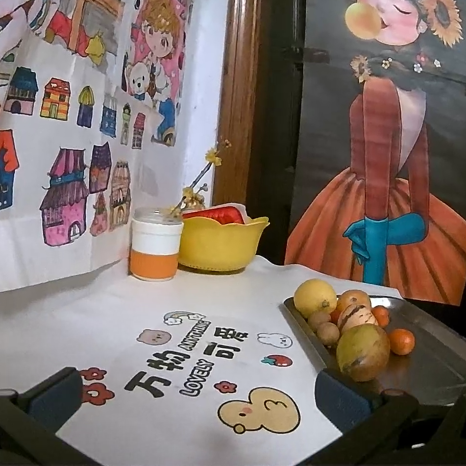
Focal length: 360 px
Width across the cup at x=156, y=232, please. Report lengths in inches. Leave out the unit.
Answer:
3.0
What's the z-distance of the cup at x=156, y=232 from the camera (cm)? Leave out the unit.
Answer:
55.0
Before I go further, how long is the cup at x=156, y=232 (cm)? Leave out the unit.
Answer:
11.8
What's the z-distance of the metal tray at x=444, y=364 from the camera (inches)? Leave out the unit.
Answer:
13.0
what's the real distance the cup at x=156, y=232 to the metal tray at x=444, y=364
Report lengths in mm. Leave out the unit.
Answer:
438
